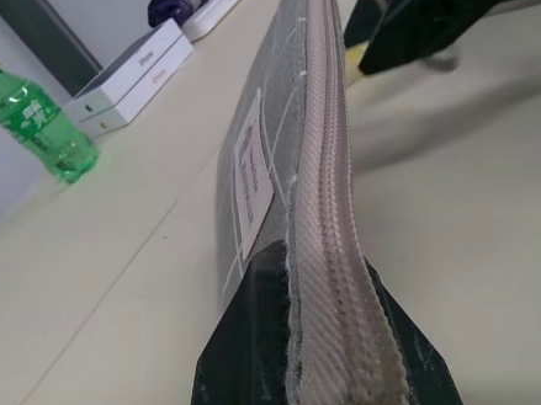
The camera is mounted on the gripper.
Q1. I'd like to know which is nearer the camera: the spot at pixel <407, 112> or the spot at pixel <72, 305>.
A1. the spot at pixel <407, 112>

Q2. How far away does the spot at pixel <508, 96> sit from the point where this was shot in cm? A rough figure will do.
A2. about 23 cm

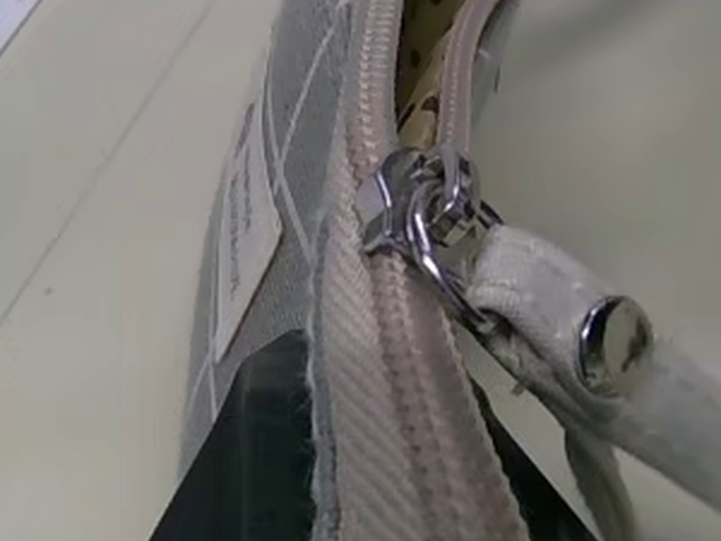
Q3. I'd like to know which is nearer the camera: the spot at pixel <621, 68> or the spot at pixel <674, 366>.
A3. the spot at pixel <674, 366>

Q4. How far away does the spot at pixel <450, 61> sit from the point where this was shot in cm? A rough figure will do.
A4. about 11 cm

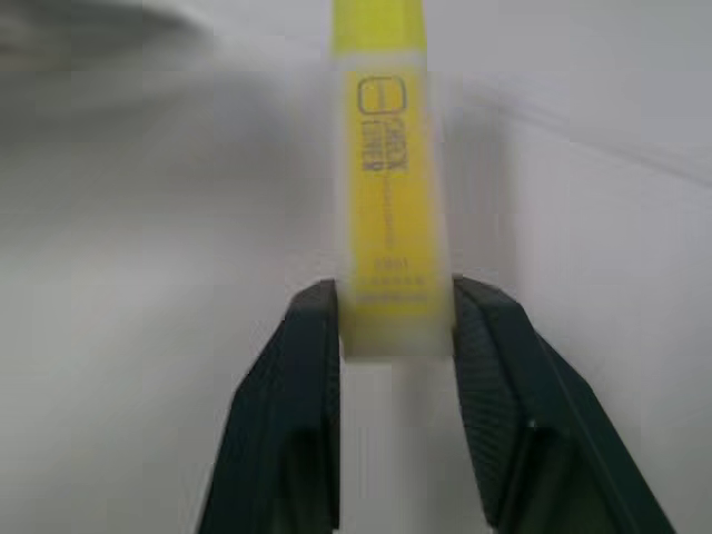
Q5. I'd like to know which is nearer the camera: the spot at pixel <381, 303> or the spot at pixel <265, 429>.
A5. the spot at pixel <265, 429>

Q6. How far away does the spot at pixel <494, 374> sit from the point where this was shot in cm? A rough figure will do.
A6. about 7 cm

